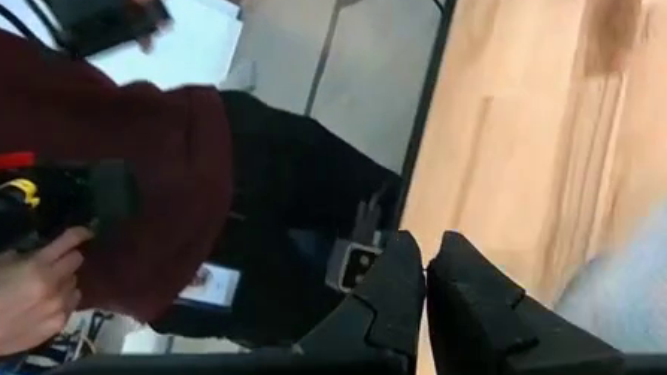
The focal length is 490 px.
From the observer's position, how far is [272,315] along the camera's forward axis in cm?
80.7

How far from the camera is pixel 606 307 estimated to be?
0.282 m

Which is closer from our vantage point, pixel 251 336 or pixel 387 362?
pixel 387 362

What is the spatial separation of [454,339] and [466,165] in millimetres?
366

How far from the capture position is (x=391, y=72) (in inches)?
82.81

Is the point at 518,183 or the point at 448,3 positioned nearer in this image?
the point at 518,183

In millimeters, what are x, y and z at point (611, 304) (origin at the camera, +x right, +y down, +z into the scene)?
(169, 71, 280)

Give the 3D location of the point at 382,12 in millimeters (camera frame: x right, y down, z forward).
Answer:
(244, -849, 2323)

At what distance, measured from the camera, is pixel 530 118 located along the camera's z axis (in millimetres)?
382

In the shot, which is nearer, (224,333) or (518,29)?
(518,29)

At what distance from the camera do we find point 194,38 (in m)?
3.697

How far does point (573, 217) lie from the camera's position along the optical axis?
1.069ft

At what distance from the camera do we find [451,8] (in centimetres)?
51.1

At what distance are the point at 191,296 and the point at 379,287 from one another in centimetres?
70.9

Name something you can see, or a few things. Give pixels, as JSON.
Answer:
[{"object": "dark red sleeve", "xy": [115, 124]}]

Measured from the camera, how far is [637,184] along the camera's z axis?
0.295 m

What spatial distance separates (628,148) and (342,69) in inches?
89.09

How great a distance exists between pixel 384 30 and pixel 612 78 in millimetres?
2037
